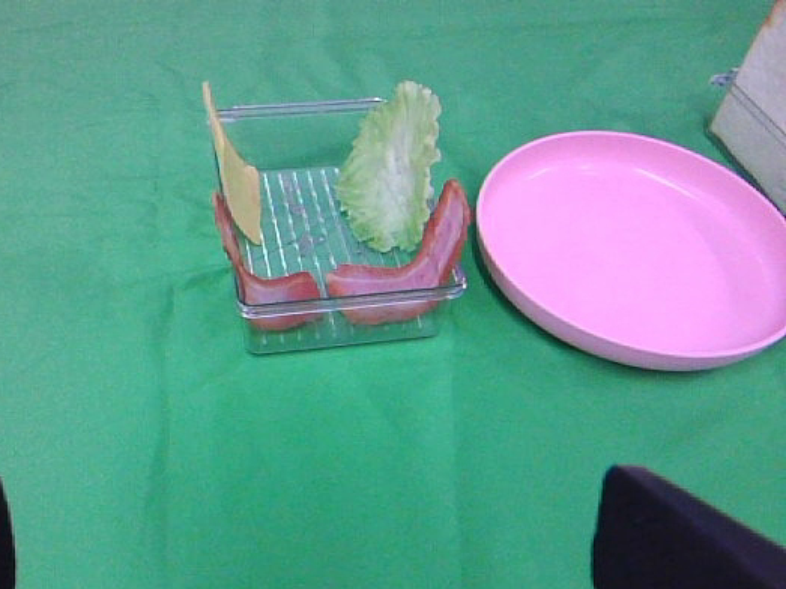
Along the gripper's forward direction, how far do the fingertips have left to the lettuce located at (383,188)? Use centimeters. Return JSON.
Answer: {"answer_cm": 39.2}
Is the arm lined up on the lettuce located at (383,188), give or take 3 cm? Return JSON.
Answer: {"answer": false}
